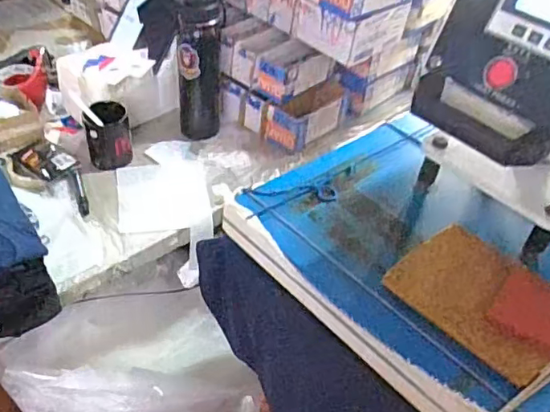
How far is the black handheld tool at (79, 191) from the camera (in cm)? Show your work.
Edge pixels: (73, 168), (85, 216)
Physical size across the view ≈ 9.1 cm
Size in the image = sqrt((85 - 73)^2 + (216 - 168)^2) = 49 px
Focal length ≈ 560 px
Depth = focal length * physical size / size in the image = 560 * 9.1 / 49 = 104.0 cm
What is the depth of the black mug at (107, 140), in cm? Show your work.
Edge pixels: (101, 101), (115, 169)
Physical size across the view ≈ 13.4 cm
Size in the image = sqrt((115 - 101)^2 + (169 - 101)^2) = 69 px
Depth = focal length * physical size / size in the image = 560 * 13.4 / 69 = 108.8 cm
